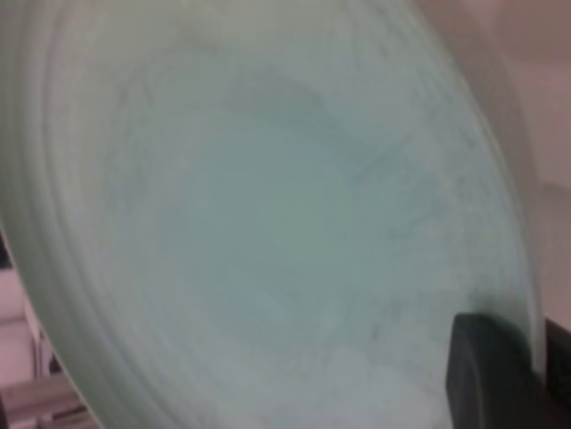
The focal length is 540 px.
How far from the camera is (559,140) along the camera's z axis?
152mm

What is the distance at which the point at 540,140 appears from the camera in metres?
0.16

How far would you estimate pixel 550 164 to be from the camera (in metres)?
0.15

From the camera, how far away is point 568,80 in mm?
147

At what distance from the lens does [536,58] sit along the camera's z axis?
0.504 ft

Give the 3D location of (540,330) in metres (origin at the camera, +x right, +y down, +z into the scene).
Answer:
(0.054, 0.023, 0.115)

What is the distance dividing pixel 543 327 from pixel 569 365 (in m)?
0.01

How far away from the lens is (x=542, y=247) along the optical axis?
0.526 feet

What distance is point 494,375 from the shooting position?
97mm

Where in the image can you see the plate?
(267, 224)

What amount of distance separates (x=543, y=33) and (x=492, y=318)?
0.08 meters

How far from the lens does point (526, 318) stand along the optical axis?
11.5 centimetres

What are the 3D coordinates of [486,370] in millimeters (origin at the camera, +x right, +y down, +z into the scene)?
(37, 27, 98)
